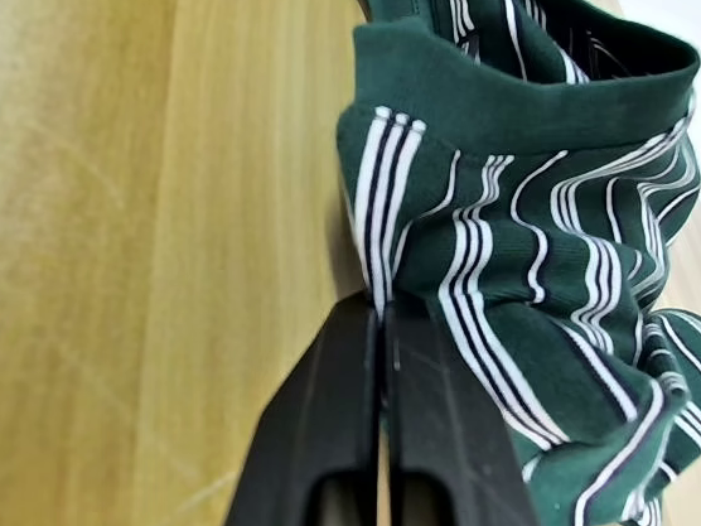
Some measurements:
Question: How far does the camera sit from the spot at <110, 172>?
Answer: 0.100 m

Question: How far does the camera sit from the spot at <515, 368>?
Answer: 0.105 m

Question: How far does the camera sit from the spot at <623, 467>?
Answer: 0.111 m

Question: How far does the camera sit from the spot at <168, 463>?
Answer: 0.088 m

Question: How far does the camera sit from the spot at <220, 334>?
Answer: 0.095 m

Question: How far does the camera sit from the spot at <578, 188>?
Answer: 0.135 m

